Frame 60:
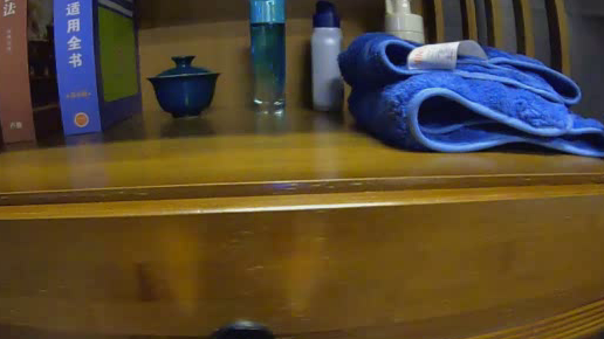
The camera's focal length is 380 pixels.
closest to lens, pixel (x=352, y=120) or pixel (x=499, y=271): pixel (x=499, y=271)
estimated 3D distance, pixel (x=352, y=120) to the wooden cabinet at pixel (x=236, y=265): 21 cm
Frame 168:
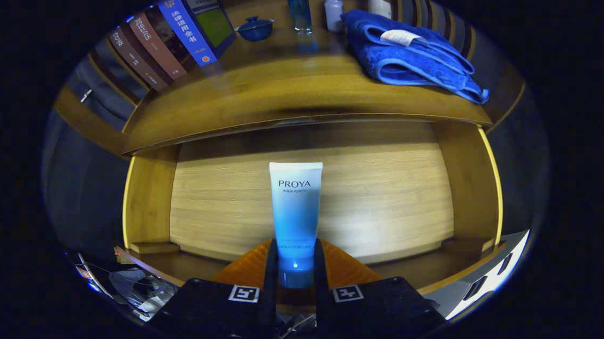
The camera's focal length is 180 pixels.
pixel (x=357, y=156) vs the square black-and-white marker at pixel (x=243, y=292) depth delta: 19 cm
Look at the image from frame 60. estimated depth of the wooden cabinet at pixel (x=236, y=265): 13 cm
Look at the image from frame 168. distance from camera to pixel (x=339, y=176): 24 cm
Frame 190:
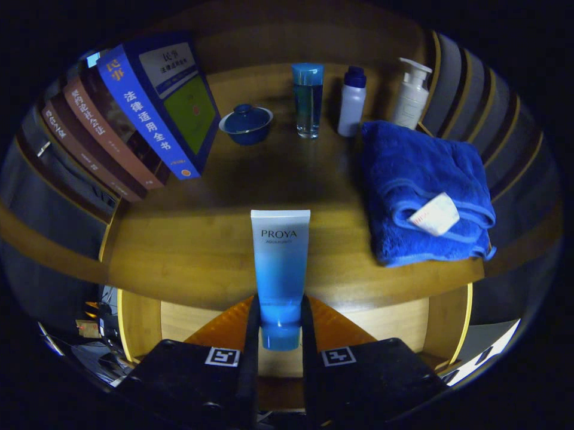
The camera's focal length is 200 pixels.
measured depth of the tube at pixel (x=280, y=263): 11 cm
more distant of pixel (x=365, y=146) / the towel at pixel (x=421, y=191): pixel (x=365, y=146)
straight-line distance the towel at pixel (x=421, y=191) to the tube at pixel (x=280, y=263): 13 cm
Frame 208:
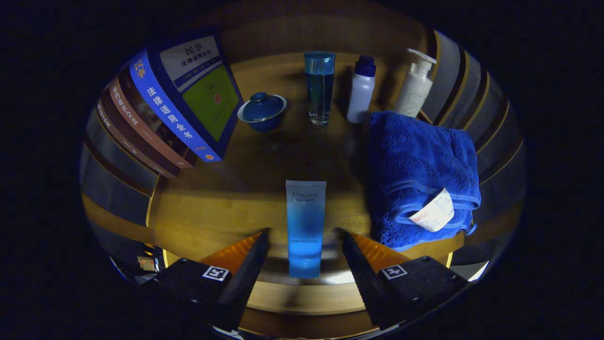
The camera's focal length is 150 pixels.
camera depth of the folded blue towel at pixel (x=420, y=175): 11 cm
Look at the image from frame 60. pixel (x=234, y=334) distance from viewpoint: 13 cm
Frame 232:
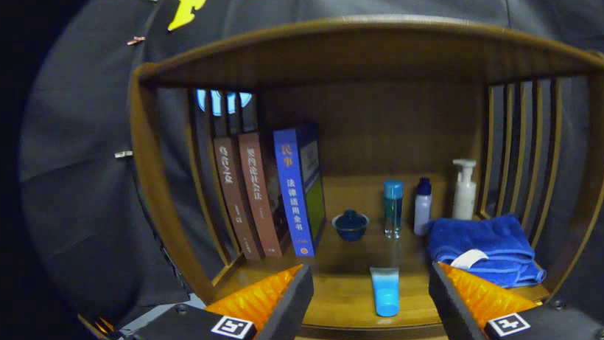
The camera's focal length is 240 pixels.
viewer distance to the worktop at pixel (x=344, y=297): 31 cm
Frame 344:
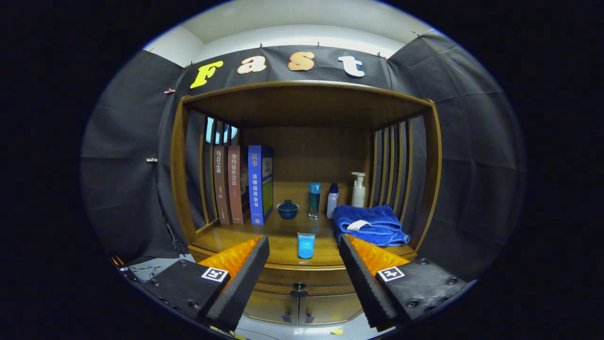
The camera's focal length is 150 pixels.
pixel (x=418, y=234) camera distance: 24 cm
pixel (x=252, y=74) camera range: 80 cm
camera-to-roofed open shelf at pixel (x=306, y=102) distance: 30 cm
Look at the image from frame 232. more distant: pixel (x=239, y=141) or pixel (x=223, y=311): pixel (x=239, y=141)
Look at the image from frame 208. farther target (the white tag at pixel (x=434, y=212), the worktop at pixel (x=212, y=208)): the worktop
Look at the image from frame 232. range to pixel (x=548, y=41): 10 cm
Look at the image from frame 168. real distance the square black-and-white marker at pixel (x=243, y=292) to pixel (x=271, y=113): 15 cm
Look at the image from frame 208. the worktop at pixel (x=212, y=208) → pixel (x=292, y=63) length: 29 cm
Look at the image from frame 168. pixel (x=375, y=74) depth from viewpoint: 14 cm
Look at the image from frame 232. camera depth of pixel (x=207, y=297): 30 cm
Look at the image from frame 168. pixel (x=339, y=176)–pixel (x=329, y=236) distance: 10 cm
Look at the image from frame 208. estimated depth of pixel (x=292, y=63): 20 cm
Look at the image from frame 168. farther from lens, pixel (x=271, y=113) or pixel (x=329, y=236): pixel (x=329, y=236)
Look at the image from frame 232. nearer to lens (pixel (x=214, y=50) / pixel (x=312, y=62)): pixel (x=214, y=50)
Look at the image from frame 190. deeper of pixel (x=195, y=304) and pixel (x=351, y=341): pixel (x=195, y=304)
